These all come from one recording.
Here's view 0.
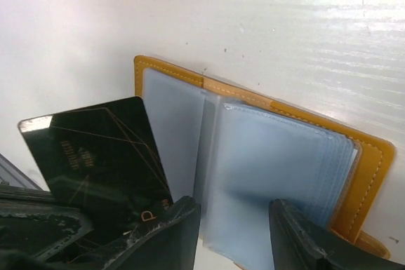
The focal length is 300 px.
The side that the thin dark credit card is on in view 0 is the left.
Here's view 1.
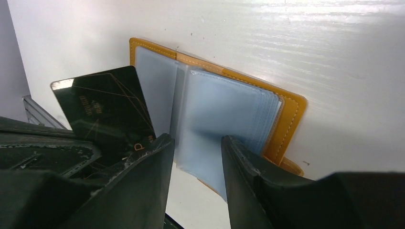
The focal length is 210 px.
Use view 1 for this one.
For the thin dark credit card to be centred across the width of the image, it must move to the right.
